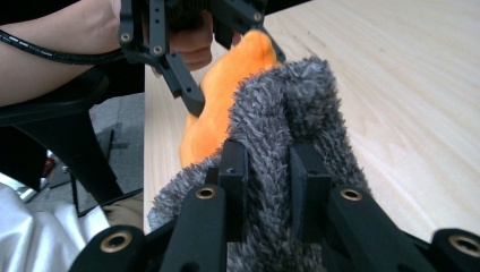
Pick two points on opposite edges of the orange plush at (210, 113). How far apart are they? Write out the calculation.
True span ≈ 9.0 cm
Endpoints: (180, 156), (266, 35)
Span in the image = √((266 - 180)² + (156 - 35)²) = 148 px
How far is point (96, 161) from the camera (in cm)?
45.6
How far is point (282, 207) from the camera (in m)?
0.080
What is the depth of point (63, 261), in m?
0.267
